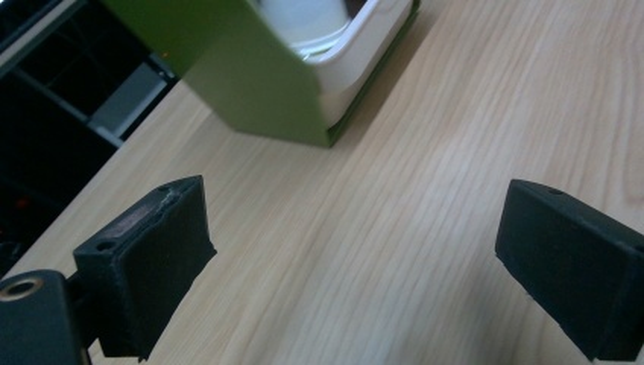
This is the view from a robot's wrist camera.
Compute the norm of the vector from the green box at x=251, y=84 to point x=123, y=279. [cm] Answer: around 15.1 cm
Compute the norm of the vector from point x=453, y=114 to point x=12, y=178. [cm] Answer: around 171.7 cm
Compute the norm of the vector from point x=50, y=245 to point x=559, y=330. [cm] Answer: around 44.3 cm
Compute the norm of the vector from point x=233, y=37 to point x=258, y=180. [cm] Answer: around 9.9 cm
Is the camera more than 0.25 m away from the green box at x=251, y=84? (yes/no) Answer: no
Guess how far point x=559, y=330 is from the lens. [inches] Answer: around 4.2 in
